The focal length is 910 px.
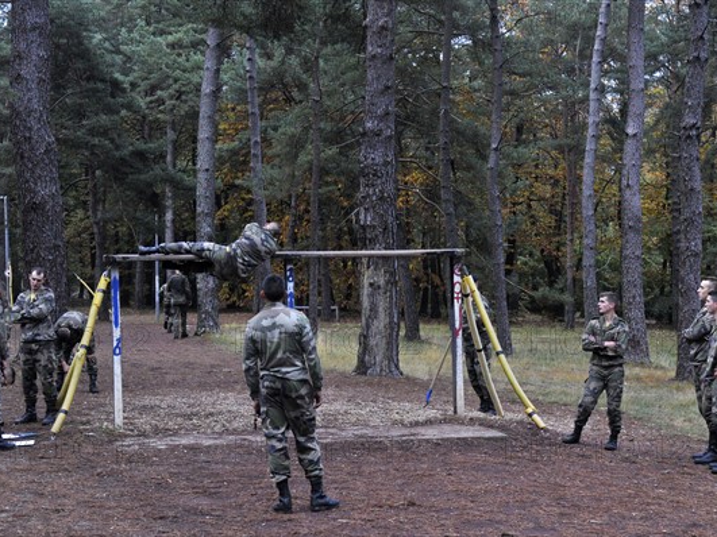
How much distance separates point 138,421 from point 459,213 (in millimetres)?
18816

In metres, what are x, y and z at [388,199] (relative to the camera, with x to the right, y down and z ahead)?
(0.53, -1.24, 16.23)

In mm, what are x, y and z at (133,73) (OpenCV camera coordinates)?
(-8658, -7493, 34960)

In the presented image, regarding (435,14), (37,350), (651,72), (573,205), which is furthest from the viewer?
(573,205)

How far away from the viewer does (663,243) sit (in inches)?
1881

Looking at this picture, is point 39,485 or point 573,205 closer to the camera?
point 39,485

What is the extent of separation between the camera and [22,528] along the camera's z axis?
6633mm

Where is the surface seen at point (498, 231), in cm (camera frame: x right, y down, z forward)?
(358, -95, 2314)

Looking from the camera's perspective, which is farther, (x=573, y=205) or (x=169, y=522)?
(x=573, y=205)

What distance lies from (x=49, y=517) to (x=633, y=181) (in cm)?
1677

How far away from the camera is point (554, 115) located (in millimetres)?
40386

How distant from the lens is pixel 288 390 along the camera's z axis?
7.19 m

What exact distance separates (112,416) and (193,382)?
4.11 meters

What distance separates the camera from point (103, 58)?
30945 mm

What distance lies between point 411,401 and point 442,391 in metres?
1.88

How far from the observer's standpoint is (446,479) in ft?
27.7

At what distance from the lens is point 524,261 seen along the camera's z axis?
165 feet

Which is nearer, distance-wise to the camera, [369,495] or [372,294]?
[369,495]

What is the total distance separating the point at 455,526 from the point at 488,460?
273cm

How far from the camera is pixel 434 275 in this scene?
46.4 metres

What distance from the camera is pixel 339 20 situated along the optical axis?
1936 cm

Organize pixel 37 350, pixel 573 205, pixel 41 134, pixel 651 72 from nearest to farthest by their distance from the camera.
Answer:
pixel 37 350, pixel 41 134, pixel 651 72, pixel 573 205

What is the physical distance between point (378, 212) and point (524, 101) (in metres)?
25.3
